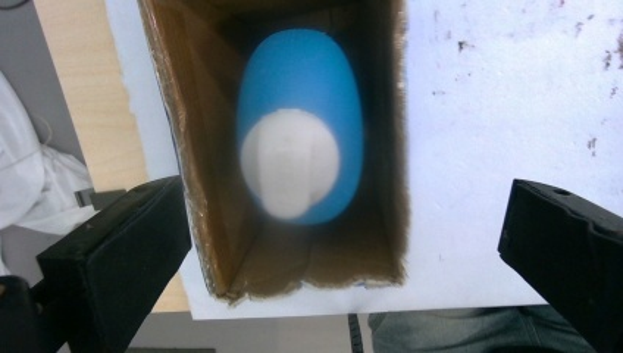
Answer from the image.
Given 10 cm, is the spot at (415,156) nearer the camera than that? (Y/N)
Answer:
N.
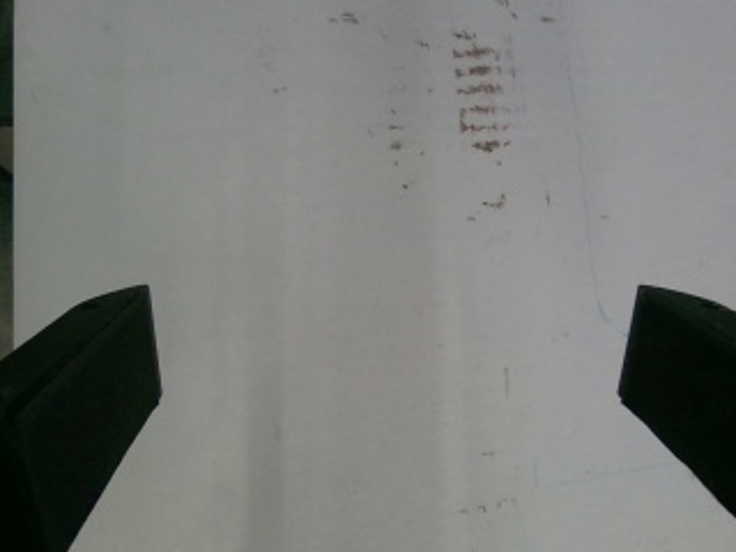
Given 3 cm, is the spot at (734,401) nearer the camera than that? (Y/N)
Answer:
N.
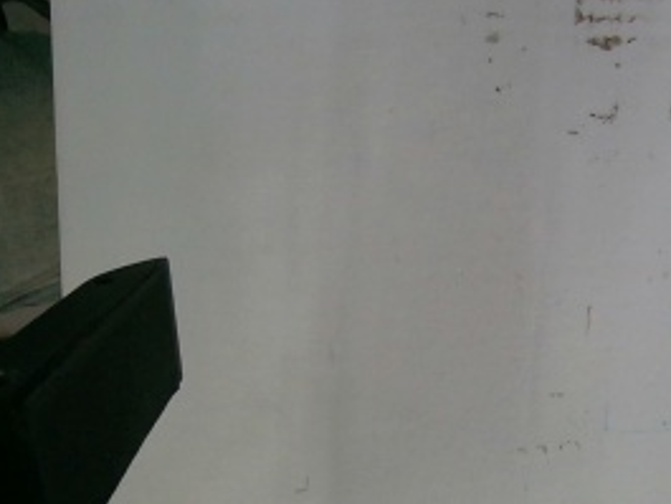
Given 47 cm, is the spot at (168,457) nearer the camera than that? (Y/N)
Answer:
Y.
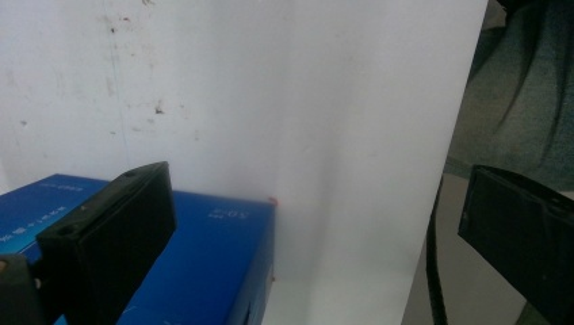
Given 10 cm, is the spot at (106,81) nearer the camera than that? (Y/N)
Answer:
N.
